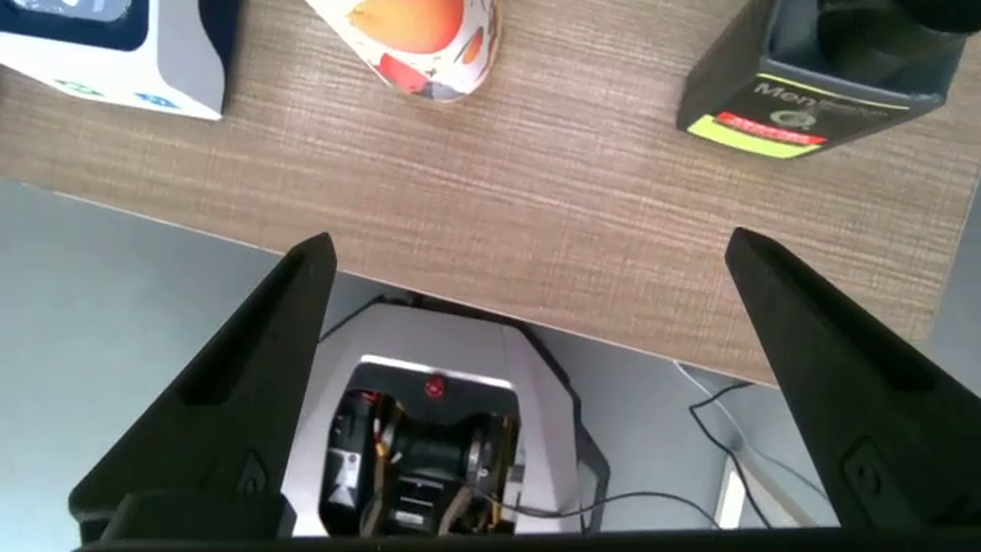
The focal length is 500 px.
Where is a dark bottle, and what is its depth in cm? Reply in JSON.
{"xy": [811, 77], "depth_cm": 16.3}
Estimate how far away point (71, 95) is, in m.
0.295
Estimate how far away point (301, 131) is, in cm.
28.1
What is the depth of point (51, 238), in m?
1.092
